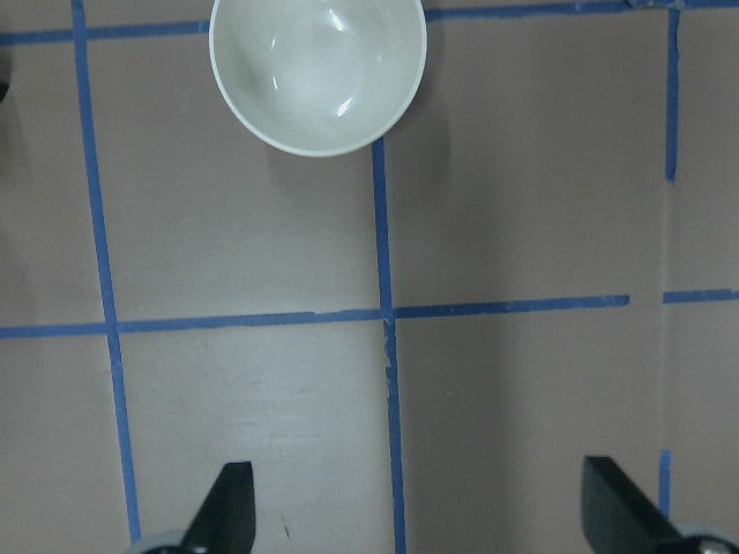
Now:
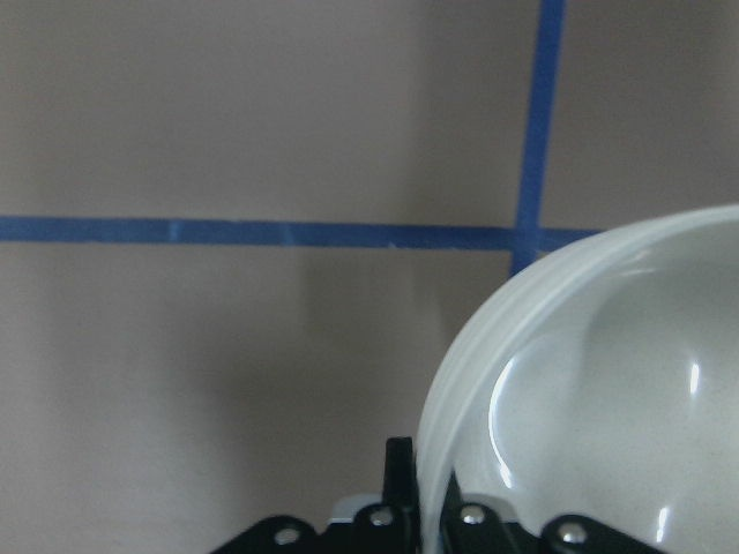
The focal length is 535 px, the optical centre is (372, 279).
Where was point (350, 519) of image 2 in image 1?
on the gripper
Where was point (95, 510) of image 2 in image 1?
[225, 219]
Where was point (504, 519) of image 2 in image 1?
on the gripper
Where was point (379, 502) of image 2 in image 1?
on the gripper
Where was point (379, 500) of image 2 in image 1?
on the gripper
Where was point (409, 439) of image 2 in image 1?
on the gripper
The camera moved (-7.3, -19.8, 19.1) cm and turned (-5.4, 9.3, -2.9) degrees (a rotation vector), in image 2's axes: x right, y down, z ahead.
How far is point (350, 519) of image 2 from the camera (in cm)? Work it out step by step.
In image 1: it moves with the camera, so can't triangulate
Depth: about 11.7 cm
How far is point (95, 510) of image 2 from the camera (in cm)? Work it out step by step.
In image 1: (225, 219)
Lens distortion: small
Corrected for the turn = (225, 219) rotated by (5.4, -9.3, 2.9) degrees = (128, 152)
Disparity in y = 152 - 510 = -358 px
Pixels from centre = 152 - 279 = -127 px
Depth = (focal length * move down - pixels from centre * move ahead) / disparity = (535 * (-19.8) - (-127) * 19.1) / (-358) = (-10593 - (-2425.7)) / (-358) = -8167.3 / (-358) = 22.8 cm
